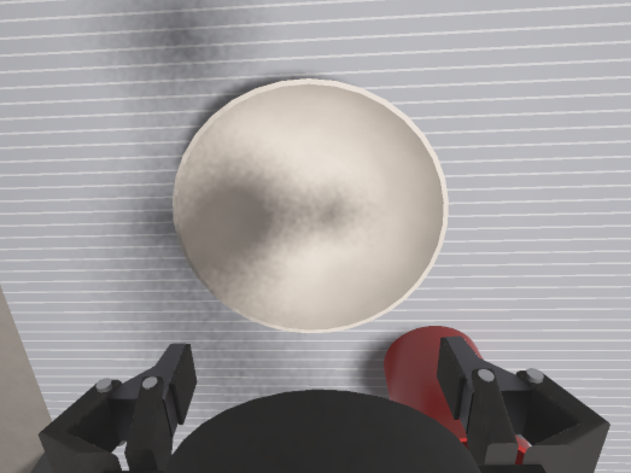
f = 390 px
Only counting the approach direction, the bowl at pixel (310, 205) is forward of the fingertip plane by sixteen centimetres.
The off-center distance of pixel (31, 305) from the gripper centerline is twenty-four centimetres left.
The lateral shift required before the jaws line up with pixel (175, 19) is nine centimetres left.
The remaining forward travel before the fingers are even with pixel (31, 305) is seventeen centimetres.
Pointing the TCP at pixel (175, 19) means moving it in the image up.
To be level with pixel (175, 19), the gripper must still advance sixteen centimetres.
